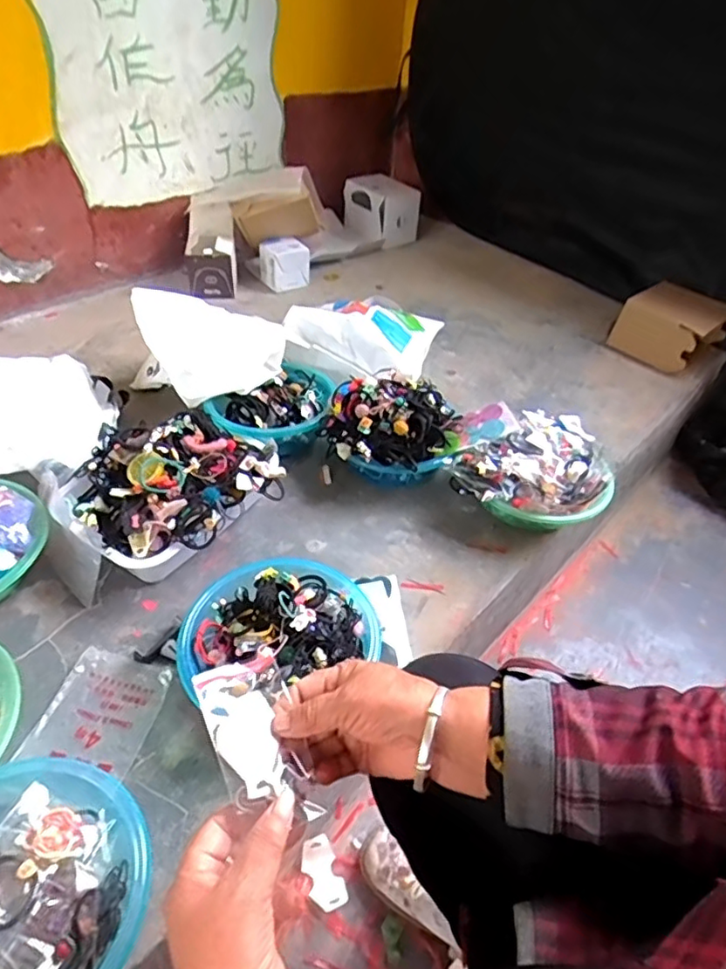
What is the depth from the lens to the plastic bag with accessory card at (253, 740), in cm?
38.5
